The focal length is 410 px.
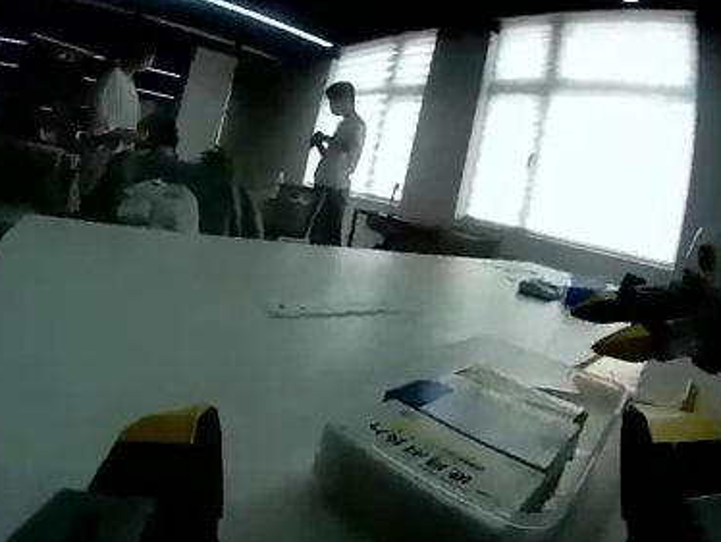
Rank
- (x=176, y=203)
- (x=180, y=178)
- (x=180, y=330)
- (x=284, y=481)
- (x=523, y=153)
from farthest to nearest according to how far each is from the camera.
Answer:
(x=523, y=153)
(x=180, y=178)
(x=176, y=203)
(x=180, y=330)
(x=284, y=481)

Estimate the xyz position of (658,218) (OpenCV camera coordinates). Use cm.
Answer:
(184.4, -28.5, 204.3)

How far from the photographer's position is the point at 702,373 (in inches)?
20.94

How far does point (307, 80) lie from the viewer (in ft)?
18.00

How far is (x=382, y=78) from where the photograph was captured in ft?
13.97

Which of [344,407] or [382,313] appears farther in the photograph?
[382,313]

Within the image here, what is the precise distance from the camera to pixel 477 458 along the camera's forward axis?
0.681 feet

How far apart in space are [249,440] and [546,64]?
10.960 feet

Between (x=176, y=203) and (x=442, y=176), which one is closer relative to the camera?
(x=176, y=203)

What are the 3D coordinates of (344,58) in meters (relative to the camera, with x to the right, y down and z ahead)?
(-0.295, -2.762, 4.878)

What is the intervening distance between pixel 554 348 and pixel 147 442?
68.5 centimetres

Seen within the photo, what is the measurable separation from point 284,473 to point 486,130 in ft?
11.13

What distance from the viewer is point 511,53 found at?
2941 millimetres

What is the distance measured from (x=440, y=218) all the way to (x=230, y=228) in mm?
2409

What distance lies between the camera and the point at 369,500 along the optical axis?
206 millimetres

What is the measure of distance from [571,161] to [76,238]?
9.501 feet

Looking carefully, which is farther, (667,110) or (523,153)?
(523,153)

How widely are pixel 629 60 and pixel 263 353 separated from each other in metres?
3.01

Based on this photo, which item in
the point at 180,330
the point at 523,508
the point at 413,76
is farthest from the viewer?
the point at 413,76

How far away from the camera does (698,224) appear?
180.5 cm

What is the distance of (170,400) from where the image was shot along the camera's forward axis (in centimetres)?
31.0

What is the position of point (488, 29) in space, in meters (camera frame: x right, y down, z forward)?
(1.093, -2.153, 3.066)

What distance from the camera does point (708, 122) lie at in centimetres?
169.8
